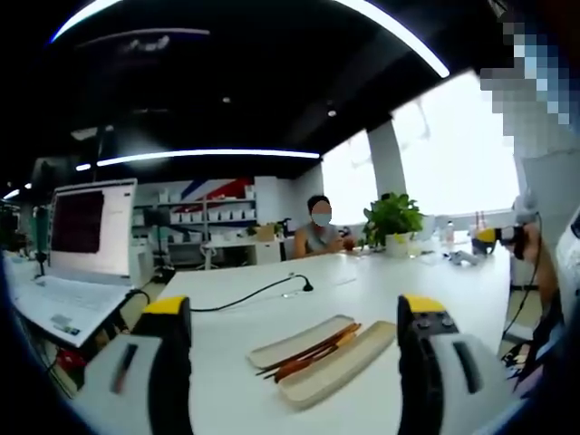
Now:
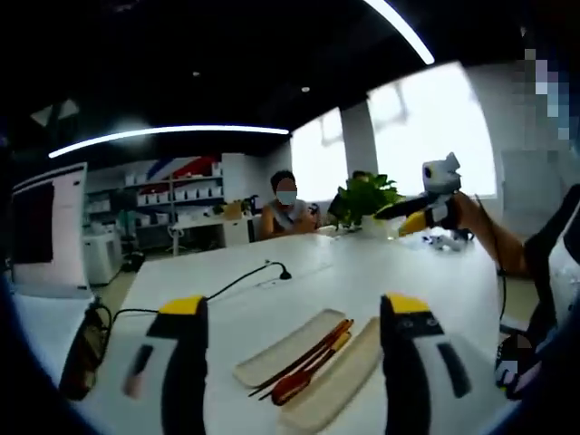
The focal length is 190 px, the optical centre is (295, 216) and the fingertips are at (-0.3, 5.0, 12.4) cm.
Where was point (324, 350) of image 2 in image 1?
[330, 345]
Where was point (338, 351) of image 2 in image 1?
[341, 346]
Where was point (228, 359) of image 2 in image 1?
[245, 346]
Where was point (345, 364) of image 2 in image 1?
[344, 356]
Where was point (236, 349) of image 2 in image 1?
[253, 340]
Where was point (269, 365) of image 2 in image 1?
[280, 353]
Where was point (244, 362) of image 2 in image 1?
[259, 348]
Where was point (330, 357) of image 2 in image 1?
[334, 350]
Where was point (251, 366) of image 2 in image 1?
[265, 352]
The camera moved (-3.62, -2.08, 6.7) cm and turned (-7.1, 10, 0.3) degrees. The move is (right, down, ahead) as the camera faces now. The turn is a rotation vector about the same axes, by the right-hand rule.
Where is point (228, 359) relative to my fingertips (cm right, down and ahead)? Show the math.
Same point in image 1: (245, 346)
Lens distortion: too large to triangulate
Estimated depth ≈ 23.2 cm
Right of the camera ≈ -10.9 cm
Down from the camera ≈ 23.4 cm
Offset = (right, down, depth) − fingertips = (-10.9, 23.4, 23.2) − (-0.3, 5.0, 12.4) = (-10.6, 18.4, 10.8) cm
Between the fingers? no
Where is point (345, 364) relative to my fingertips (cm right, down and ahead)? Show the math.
Same point in image 1: (344, 356)
Lens distortion: too large to triangulate
Estimated depth ≈ 21.1 cm
Right of the camera ≈ 7.5 cm
Down from the camera ≈ 22.0 cm
Offset = (right, down, depth) − fingertips = (7.5, 22.0, 21.1) − (-0.3, 5.0, 12.4) = (7.8, 17.0, 8.7) cm
Between the fingers? no
